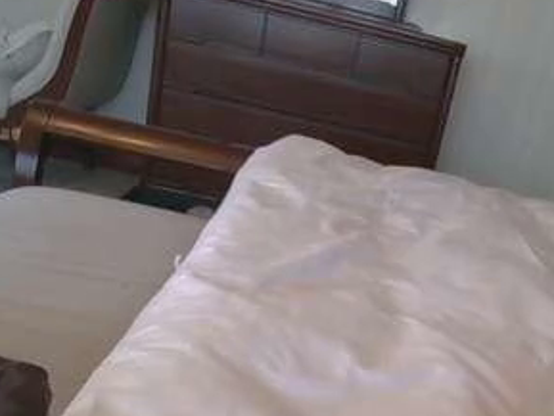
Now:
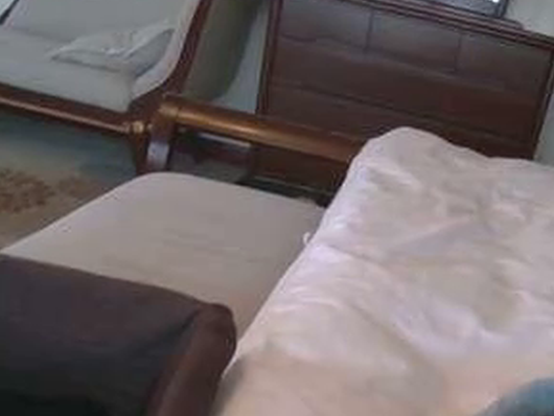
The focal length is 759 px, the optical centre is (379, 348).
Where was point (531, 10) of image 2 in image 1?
[430, 13]
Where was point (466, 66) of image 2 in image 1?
[365, 70]
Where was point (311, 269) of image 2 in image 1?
[169, 304]
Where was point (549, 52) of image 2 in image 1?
[448, 56]
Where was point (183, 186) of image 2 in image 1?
[50, 203]
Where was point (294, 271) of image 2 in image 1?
[151, 304]
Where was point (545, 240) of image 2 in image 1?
[437, 257]
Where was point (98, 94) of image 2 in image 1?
out of view
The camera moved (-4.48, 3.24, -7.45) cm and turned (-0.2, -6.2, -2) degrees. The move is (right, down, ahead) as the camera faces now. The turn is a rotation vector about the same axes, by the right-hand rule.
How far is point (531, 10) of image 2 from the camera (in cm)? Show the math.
Match in image 1: (430, 13)
Lens distortion: small
With the camera's turn undone = (430, 13) rotated by (0.2, 6.2, 2) degrees = (526, 9)
Disparity in x = 526 - 531 = -5 px, too small to triangulate
Estimated depth ≈ 328.6 cm
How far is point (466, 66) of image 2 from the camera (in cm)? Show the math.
Match in image 1: (365, 70)
Lens distortion: small
With the camera's turn undone = (365, 70) rotated by (0.2, 6.2, 2) degrees = (457, 67)
Disparity in x = 457 - 466 = -9 px, too small to triangulate
Estimated depth ≈ 294.6 cm
